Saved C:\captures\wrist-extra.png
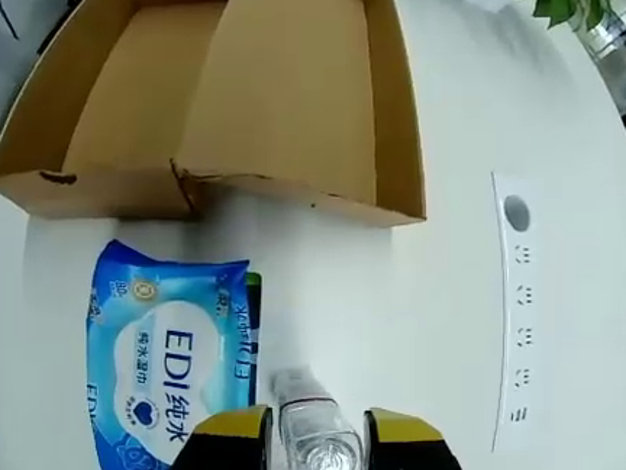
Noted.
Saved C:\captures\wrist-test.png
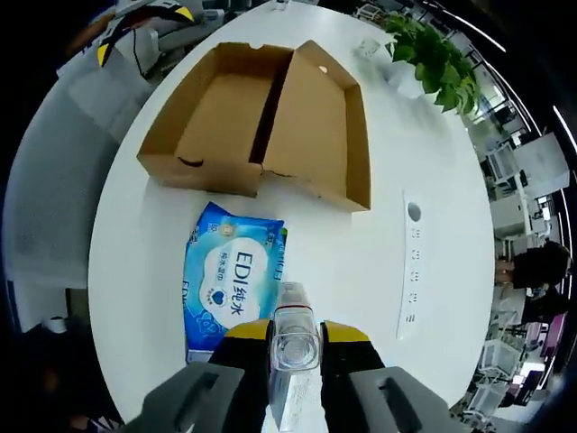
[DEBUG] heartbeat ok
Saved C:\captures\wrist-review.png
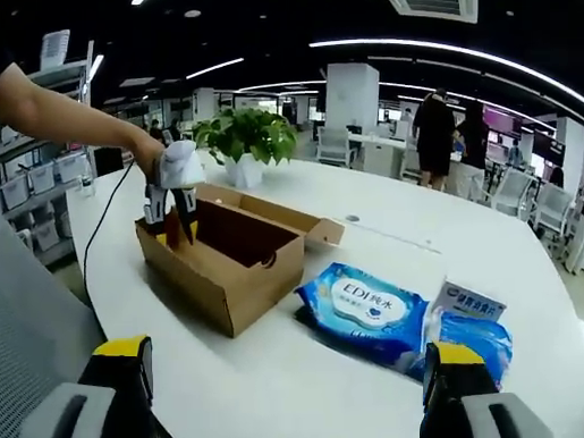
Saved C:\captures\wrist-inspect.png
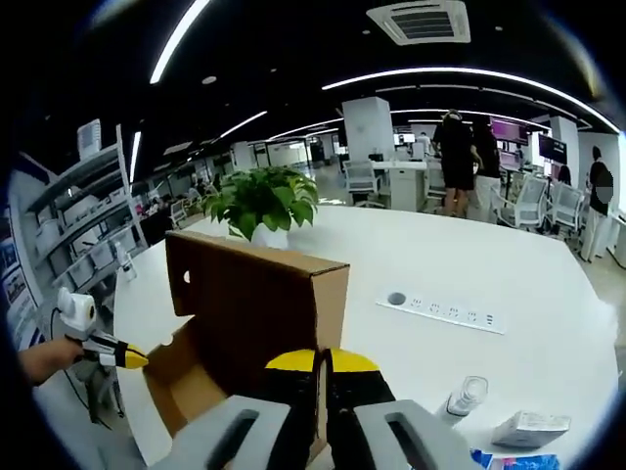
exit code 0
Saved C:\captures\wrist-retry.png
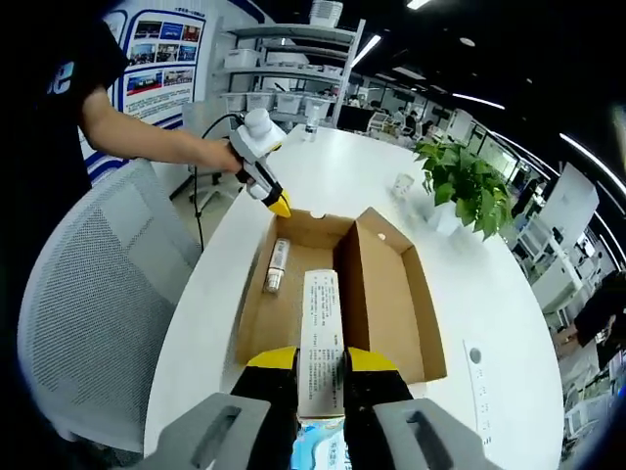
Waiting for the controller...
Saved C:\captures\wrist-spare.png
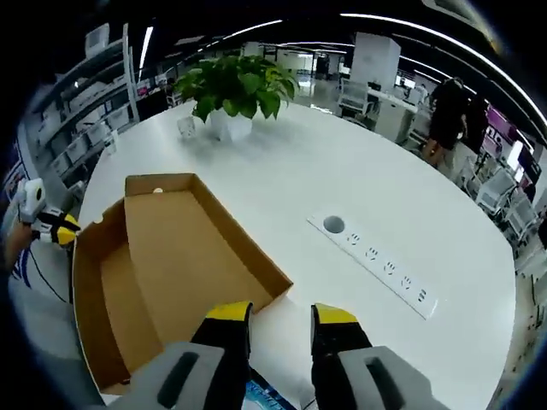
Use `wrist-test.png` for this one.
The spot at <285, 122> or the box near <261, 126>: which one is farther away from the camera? It would be the box near <261, 126>.
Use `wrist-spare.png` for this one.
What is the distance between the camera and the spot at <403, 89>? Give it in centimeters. Roughly 294.5 cm from the viewpoint.
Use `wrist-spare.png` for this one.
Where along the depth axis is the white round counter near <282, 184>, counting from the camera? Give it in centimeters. The depth is 39.8 cm.
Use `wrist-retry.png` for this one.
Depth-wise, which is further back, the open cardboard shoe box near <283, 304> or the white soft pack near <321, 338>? It would be the open cardboard shoe box.
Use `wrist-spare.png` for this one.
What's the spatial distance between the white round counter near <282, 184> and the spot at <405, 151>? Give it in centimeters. Around 59.5 cm, point to point.
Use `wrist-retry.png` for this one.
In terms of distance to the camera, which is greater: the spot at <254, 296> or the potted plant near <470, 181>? The potted plant near <470, 181> is further.
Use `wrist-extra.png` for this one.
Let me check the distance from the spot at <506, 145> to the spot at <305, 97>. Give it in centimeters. The distance is about 24.9 cm.
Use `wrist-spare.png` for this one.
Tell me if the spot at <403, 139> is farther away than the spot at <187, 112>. yes
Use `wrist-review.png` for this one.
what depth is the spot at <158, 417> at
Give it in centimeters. 15.9 cm from the camera.
